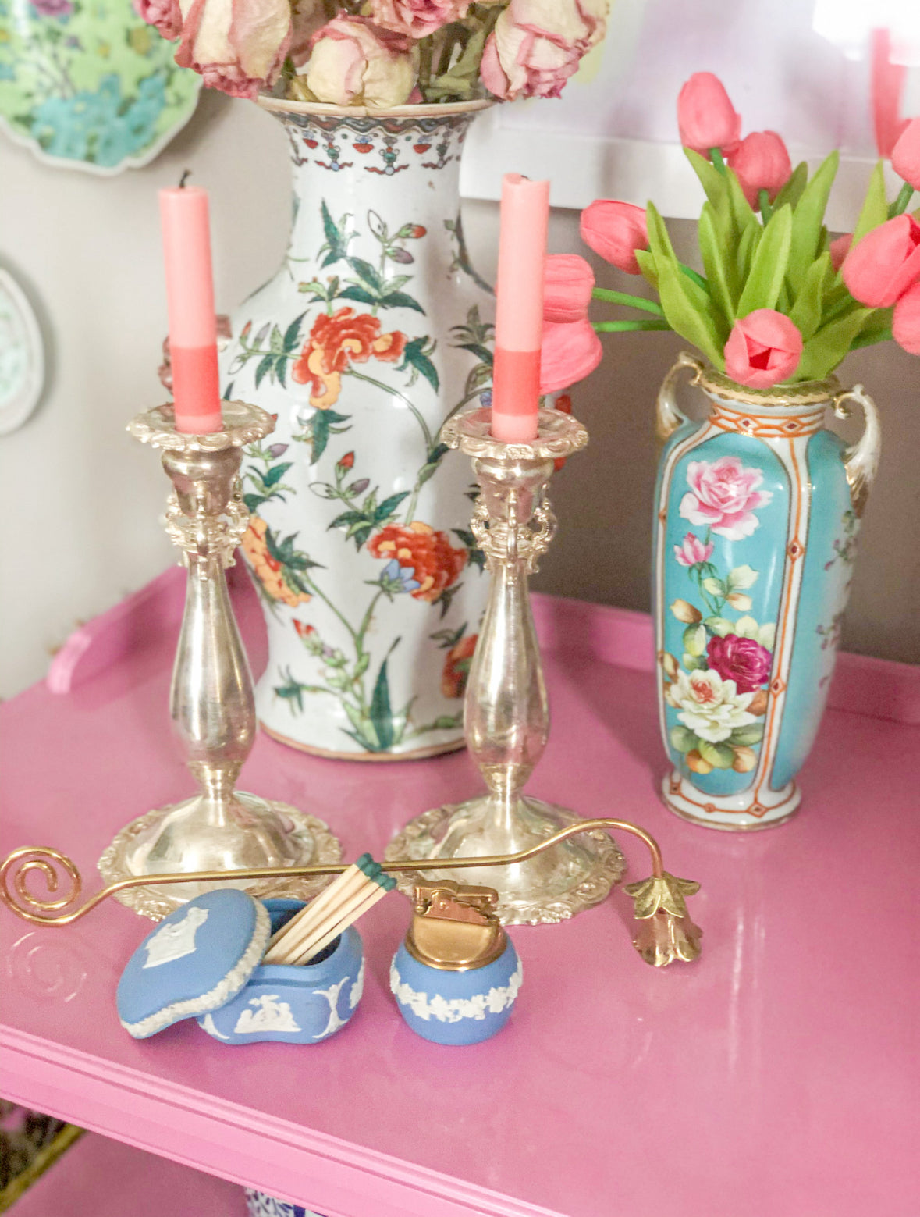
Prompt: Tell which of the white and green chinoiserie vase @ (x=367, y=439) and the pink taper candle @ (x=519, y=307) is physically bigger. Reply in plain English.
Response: The bigger one is the white and green chinoiserie vase.

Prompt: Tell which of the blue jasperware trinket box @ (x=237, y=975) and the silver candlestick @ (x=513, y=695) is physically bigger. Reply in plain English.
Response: The bigger one is the silver candlestick.

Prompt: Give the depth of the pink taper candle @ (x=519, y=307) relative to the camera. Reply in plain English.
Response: Around 87.4 cm.

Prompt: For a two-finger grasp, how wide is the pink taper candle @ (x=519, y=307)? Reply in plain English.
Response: 1.9 cm or so.

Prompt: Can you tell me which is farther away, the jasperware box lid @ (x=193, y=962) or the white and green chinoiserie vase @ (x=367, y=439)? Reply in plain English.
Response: Farther: the white and green chinoiserie vase

